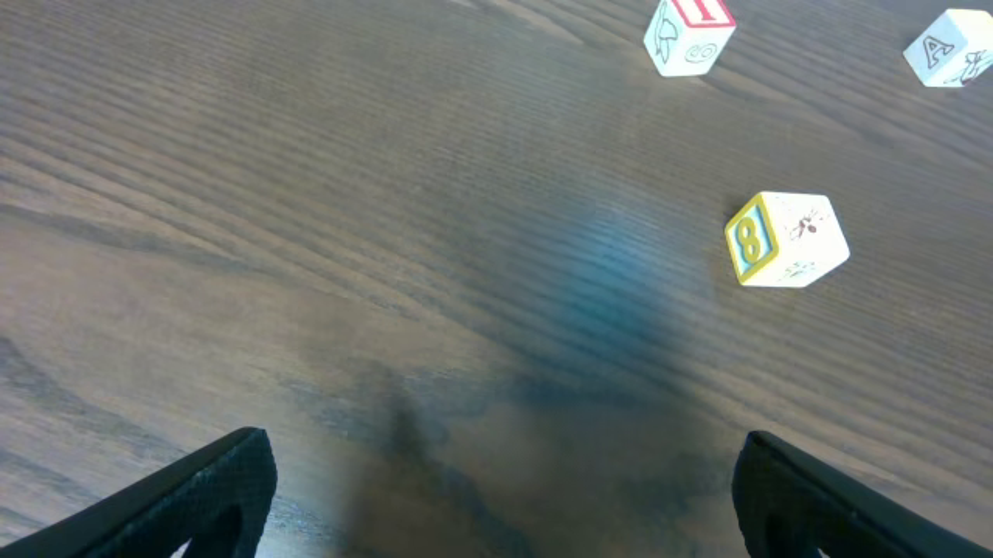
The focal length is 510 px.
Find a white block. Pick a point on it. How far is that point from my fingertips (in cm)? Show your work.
Where the fingertips would meet: pixel (495, 457), depth ≈ 9.5 cm
White block: pixel (691, 28), depth ≈ 24.3 cm
Forward = object depth − fingertip depth = 24.3 − 9.5 = 14.8 cm
Right of the fingertips ≈ 9.3 cm
Down from the fingertips ≈ -15.6 cm
Straight-line distance = √(forward² + right² + down²) = √(14.8² + 9.3² + (-15.6)²) = 23.4 cm
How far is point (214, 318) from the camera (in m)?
0.18
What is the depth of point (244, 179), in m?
0.20
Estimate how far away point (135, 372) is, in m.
0.17
